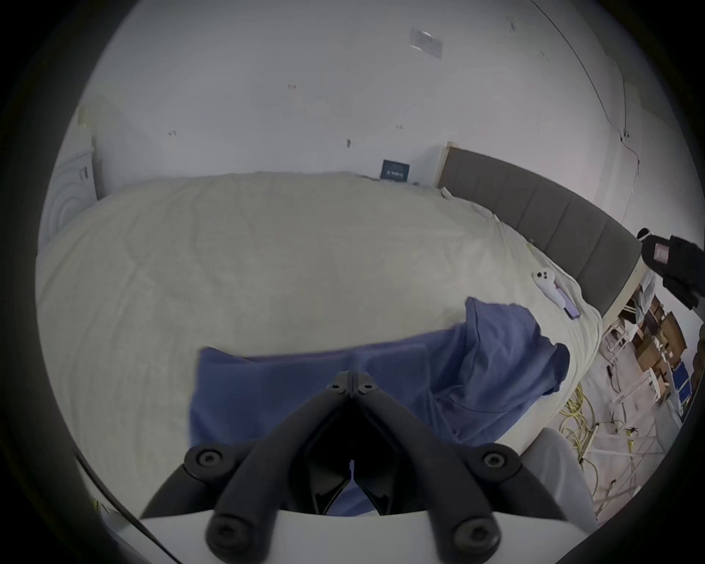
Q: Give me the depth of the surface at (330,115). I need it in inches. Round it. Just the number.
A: 32
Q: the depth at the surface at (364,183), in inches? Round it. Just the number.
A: 33
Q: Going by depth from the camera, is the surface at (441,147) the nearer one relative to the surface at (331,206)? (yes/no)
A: No.
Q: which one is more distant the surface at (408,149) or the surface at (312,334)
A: surface at (408,149)
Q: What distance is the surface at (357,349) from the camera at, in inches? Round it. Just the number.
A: 8
